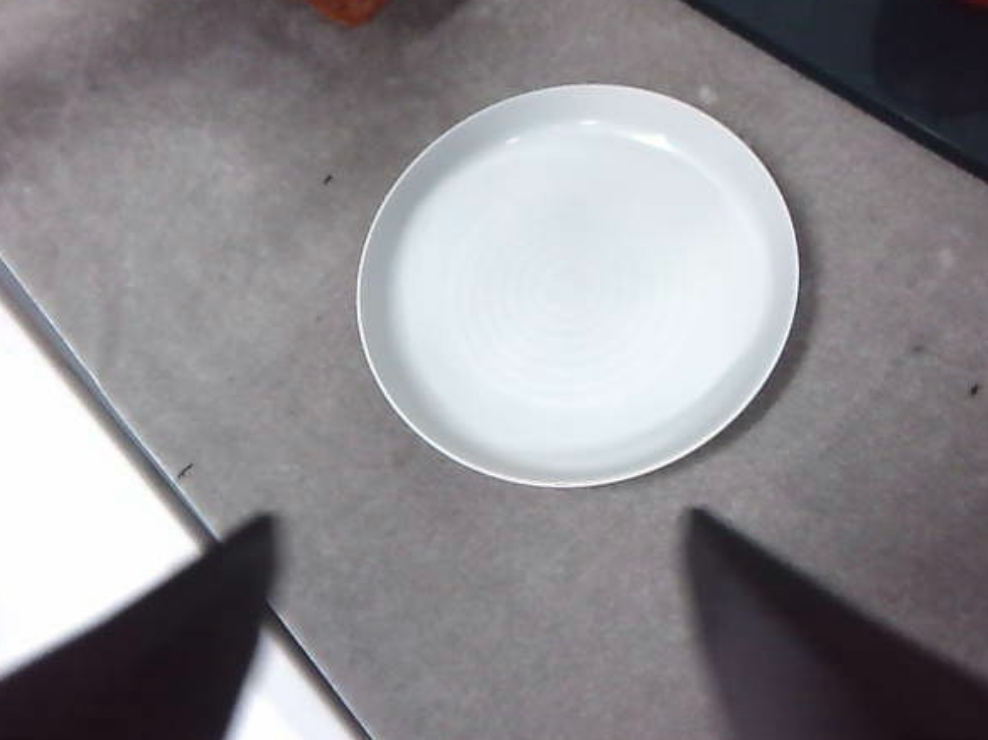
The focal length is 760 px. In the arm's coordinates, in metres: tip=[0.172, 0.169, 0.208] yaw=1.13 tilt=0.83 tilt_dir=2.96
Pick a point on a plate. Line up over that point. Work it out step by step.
Plate: pixel (579, 277)
Where the gripper would land: (603, 627)
Offset right in the image ≈ -0.002 m
Offset up in the image ≈ 0.144 m
Image right, in the arm's axes = (cos(yaw), sin(yaw)) = (cos(1.13), sin(1.13)) = (0.427, 0.904)
Image up, in the arm's axes = (-sin(yaw), cos(yaw)) = (-0.904, 0.427)
Move = offset right × image right + offset up × image up = -0.002 × (0.427, 0.904) + 0.144 × (-0.904, 0.427) = (-0.131, 0.060) m
Target = tip + move = (0.172, 0.169) + (-0.131, 0.060) = (0.041, 0.229) m
Distance to move = √((-0.131)² + 0.060²) = 0.144 m
Lined up already (within 0.02 m)? 0.144 ≥ 0.02, so no
